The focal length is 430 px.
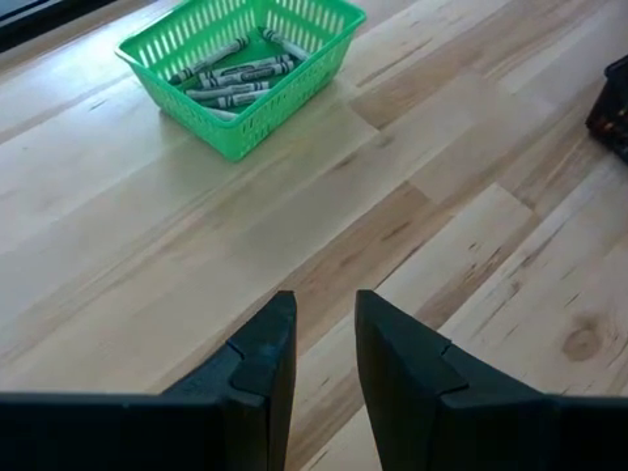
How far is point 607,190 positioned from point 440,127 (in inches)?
5.16

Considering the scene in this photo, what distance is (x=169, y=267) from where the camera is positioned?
0.270m

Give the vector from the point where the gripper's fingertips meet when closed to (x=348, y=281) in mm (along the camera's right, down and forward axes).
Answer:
(18, 10, 166)

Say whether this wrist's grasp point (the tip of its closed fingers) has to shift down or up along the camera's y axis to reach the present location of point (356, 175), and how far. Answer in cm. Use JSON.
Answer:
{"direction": "up", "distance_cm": 6.4}

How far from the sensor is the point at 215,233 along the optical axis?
284mm

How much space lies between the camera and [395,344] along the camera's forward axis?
2.95 inches

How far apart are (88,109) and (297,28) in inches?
7.23

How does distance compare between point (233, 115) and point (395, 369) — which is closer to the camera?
point (395, 369)

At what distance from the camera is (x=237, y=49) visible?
0.363 metres

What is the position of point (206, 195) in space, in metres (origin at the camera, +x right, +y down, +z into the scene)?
(-0.077, -0.028, 0.298)

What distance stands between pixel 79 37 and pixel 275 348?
405 mm

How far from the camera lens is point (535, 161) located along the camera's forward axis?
0.335 m

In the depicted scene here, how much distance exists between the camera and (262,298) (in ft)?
0.871

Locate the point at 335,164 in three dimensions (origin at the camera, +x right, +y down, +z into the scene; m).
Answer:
(0.016, -0.053, 0.320)

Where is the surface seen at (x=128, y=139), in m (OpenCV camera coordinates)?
(-0.142, -0.074, 0.316)

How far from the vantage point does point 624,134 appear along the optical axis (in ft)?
1.066

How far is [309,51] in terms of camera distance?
362mm

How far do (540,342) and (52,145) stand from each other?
0.364m

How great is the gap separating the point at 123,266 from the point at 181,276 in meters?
0.039

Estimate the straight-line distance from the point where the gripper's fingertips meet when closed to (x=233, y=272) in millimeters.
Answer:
172

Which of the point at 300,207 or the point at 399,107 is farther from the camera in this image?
the point at 399,107

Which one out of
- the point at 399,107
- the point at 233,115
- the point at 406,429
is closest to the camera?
the point at 406,429

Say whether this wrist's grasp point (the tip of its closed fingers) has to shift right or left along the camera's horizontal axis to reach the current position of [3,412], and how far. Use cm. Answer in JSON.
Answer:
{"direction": "left", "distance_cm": 2.9}

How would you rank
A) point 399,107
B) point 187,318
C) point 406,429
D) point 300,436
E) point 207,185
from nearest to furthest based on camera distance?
point 406,429
point 300,436
point 187,318
point 207,185
point 399,107

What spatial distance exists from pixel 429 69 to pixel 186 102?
219 mm

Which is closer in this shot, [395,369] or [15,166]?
[395,369]

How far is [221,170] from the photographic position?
0.309 metres
